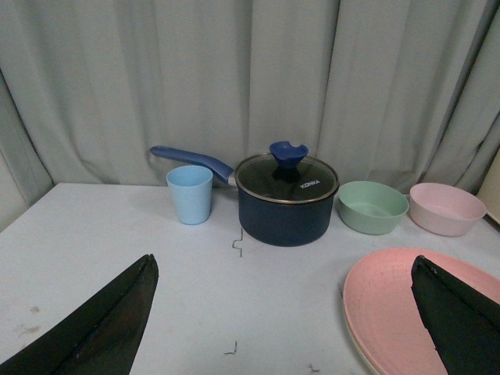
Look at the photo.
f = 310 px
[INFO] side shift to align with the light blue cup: 109 mm left
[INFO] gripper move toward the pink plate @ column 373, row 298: 151 mm right / 249 mm down / 199 mm forward
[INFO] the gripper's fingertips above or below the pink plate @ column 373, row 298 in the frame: above
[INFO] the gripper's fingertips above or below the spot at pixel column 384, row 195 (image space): below
